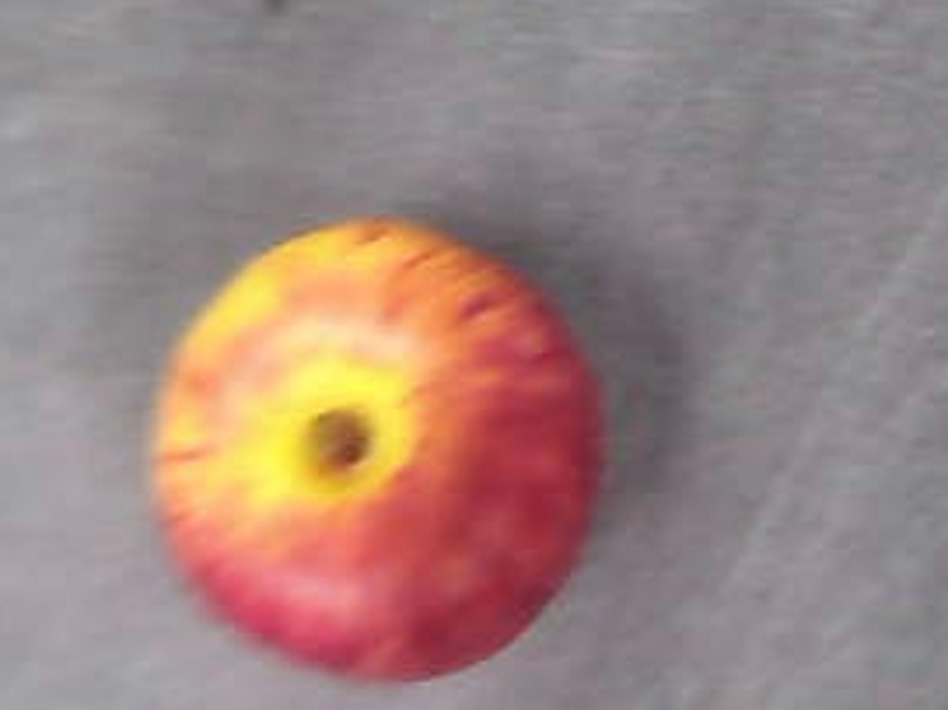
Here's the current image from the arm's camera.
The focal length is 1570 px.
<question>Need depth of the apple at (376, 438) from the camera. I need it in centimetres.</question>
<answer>23.1 centimetres</answer>
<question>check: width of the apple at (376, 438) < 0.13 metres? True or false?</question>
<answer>true</answer>
